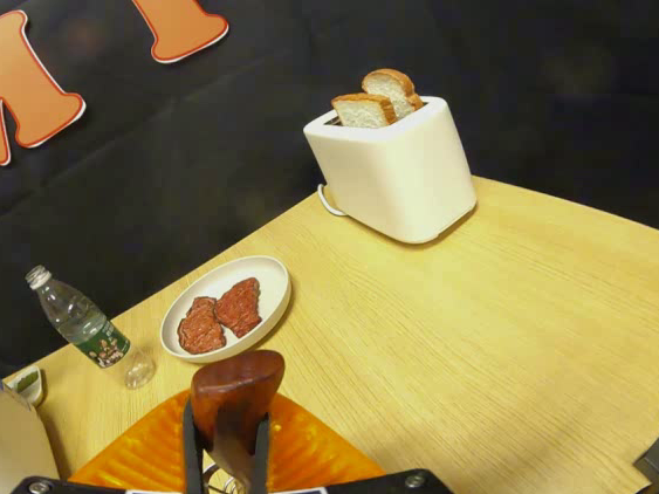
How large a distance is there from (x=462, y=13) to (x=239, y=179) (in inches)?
25.82

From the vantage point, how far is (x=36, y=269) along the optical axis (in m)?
0.336

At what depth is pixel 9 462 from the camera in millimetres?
209

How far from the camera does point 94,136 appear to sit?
1.838 feet

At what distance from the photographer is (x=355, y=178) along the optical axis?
18.05 inches

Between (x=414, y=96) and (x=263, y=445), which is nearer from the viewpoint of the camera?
(x=263, y=445)

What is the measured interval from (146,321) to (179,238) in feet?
0.707

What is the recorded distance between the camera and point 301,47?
2.204ft

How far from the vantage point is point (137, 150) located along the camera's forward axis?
0.609 m

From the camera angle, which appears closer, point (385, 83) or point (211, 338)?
point (385, 83)

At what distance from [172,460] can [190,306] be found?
0.492 metres

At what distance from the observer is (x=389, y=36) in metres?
0.732

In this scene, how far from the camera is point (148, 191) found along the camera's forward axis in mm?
648

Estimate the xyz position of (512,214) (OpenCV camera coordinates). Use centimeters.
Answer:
(23.0, -3.9, 42.7)

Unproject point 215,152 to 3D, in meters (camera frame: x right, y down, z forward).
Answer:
(-0.213, -0.206, 0.681)

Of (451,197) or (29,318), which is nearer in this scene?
(451,197)

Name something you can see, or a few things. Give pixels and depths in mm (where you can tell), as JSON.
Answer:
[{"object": "water bottle", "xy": [81, 322]}, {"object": "white toaster", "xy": [393, 166], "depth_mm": 383}, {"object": "wooden table", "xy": [522, 356], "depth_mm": 279}, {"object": "wooden spoon", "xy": [235, 392], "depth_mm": 100}]

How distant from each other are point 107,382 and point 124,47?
26.09 inches
